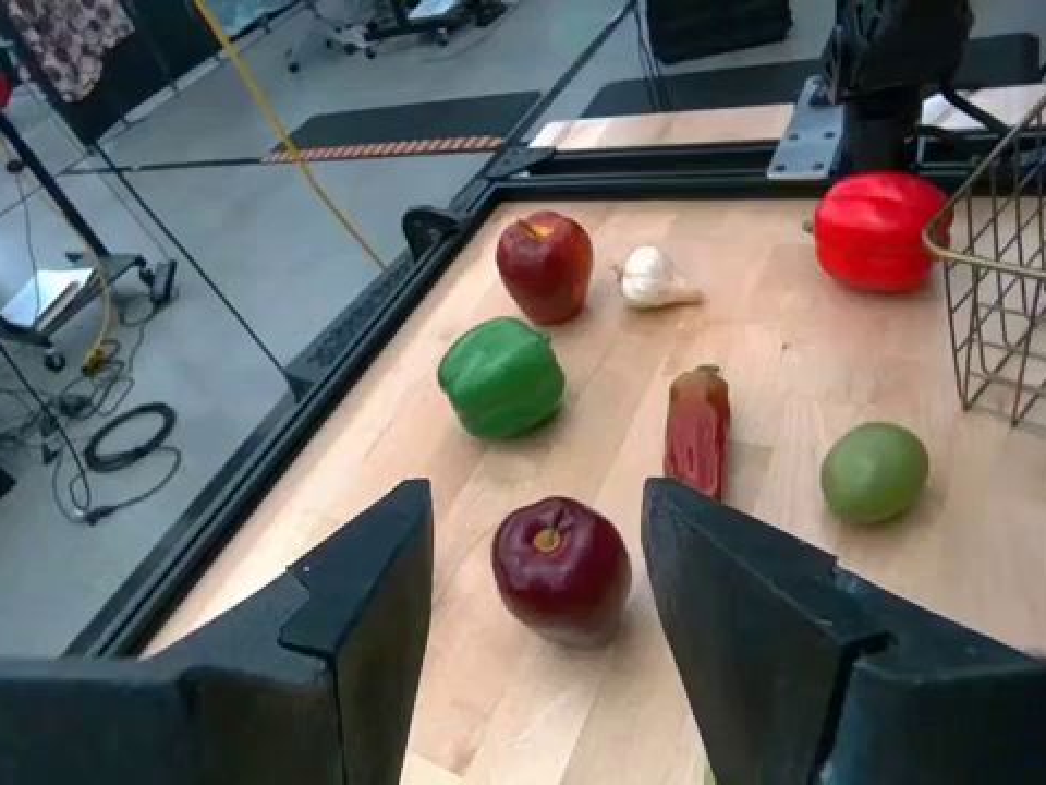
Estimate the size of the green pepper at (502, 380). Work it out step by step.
Actual size ~ 8.0 cm
Edges: (476, 327), (526, 428)
Size in pixels = sqrt((526 - 476)**2 + (428 - 327)**2) = 113 px
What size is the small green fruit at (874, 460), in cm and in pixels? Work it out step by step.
Actual size ~ 5.2 cm
Edges: (874, 424), (874, 522)
Size in pixels = 522 - 424 = 98 px
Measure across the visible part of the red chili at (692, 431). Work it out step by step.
Actual size ~ 3.5 cm
Edges: (668, 429), (727, 434)
Size in pixels = sqrt((727 - 668)**2 + (434 - 429)**2) = 59 px
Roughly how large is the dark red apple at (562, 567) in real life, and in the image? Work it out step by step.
Actual size ~ 7.5 cm
Edges: (562, 498), (562, 644)
Size in pixels = 644 - 498 = 146 px
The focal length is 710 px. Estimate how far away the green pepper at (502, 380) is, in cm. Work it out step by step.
Depth = focal length * actual size / size in pixels = 710 * 8.0 / 113 = 50.3 cm
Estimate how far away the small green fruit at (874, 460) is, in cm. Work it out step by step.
Depth = focal length * actual size / size in pixels = 710 * 5.2 / 98 = 37.7 cm
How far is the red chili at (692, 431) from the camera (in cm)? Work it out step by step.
Depth = focal length * actual size / size in pixels = 710 * 3.5 / 59 = 42.1 cm
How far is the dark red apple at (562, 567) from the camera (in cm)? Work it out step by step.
Depth = focal length * actual size / size in pixels = 710 * 7.5 / 146 = 36.5 cm
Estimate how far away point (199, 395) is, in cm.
229.3
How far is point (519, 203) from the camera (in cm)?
77.1
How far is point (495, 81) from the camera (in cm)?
350.0
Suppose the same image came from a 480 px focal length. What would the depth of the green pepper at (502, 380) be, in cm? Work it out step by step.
Depth = focal length * actual size / size in pixels = 480 * 8.0 / 113 = 34.0 cm
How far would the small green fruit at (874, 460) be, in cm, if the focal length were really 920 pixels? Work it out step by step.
Depth = focal length * actual size / size in pixels = 920 * 5.2 / 98 = 48.8 cm
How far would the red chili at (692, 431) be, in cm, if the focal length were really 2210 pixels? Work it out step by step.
Depth = focal length * actual size / size in pixels = 2210 * 3.5 / 59 = 131.1 cm
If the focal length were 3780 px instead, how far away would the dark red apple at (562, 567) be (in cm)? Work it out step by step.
Depth = focal length * actual size / size in pixels = 3780 * 7.5 / 146 = 194.2 cm
